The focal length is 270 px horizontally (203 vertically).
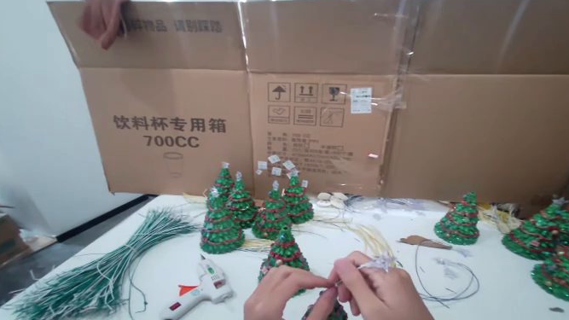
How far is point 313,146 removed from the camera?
741 mm

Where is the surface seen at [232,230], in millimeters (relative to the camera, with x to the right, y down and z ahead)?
(-116, 213, 621)

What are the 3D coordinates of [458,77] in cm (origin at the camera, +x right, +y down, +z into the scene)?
(39.9, -25.0, 57.7)

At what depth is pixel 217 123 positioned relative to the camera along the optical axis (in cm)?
78.3

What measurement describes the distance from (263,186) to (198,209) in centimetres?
20.3

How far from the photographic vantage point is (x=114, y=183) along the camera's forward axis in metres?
0.927

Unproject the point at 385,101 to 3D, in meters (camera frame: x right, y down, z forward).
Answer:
(0.252, -0.192, 0.639)

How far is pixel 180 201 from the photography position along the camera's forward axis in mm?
830

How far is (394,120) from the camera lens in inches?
25.78

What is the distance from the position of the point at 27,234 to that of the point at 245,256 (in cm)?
190.0

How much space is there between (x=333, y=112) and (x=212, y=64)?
35.1cm

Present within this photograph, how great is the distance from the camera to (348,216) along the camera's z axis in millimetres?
748

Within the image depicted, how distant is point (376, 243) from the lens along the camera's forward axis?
2.061 ft

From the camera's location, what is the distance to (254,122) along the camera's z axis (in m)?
0.764

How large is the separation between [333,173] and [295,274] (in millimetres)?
486

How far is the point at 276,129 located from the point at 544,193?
0.779 meters

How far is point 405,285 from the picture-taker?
0.832 ft

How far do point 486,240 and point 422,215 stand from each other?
0.564ft
